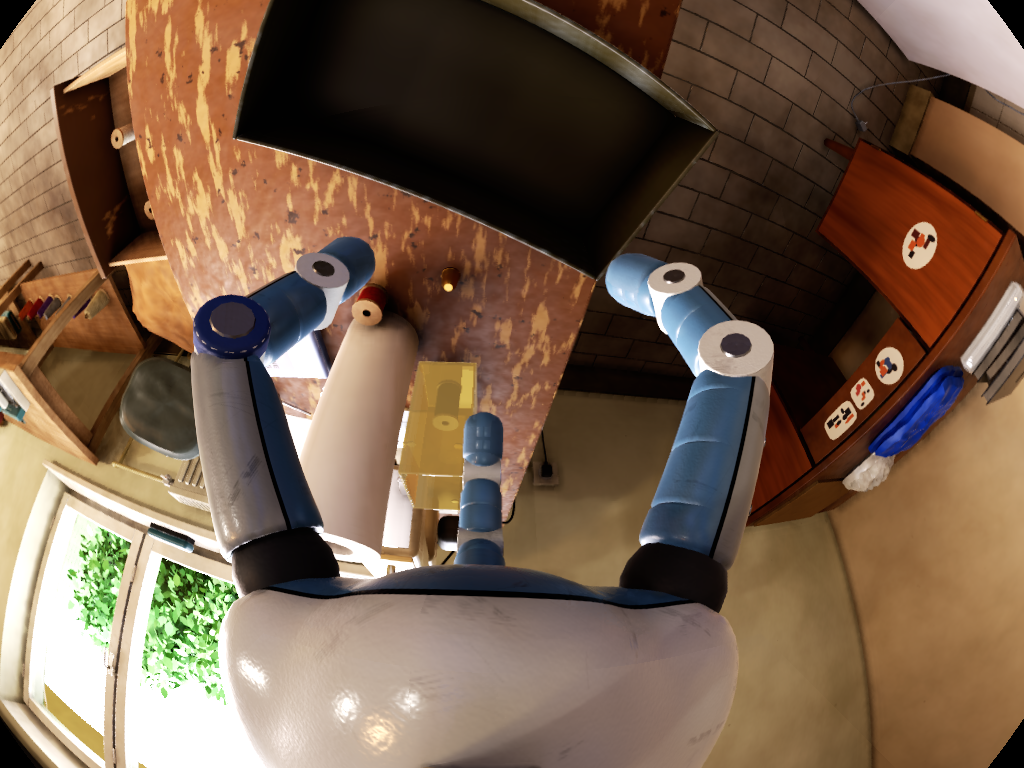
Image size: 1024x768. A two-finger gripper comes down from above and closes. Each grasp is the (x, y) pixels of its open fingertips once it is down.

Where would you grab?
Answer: [[445, 297], [457, 253]]

